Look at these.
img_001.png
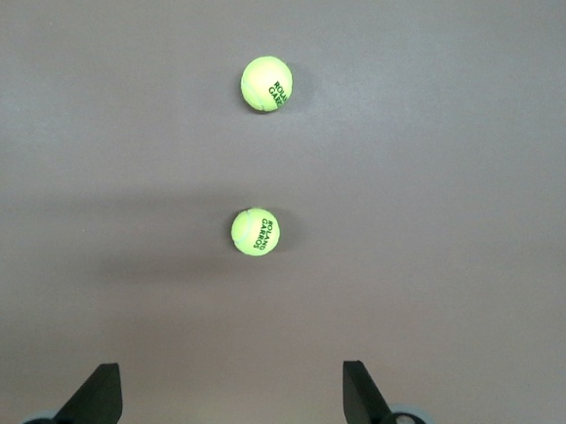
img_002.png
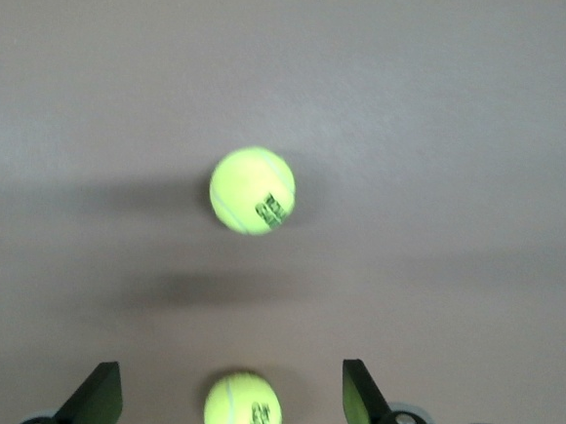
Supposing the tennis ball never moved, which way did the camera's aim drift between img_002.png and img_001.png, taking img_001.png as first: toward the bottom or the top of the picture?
the top

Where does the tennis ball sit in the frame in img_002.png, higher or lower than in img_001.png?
lower

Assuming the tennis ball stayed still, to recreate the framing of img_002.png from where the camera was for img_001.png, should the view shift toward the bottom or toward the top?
toward the top

